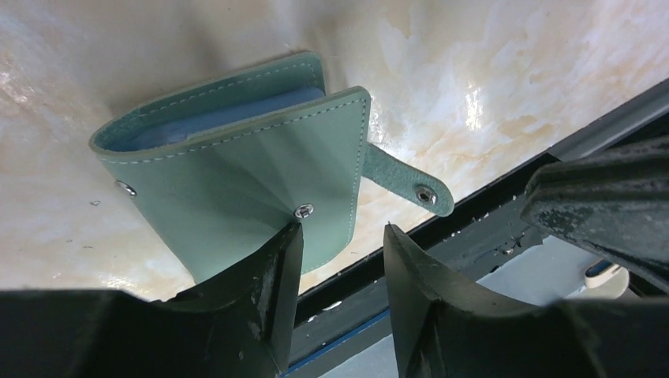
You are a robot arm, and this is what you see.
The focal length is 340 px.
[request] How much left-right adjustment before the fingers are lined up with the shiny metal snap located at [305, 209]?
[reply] That's 0.5 inches left.
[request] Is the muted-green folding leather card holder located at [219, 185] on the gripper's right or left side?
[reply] Left, as far as I can tell.
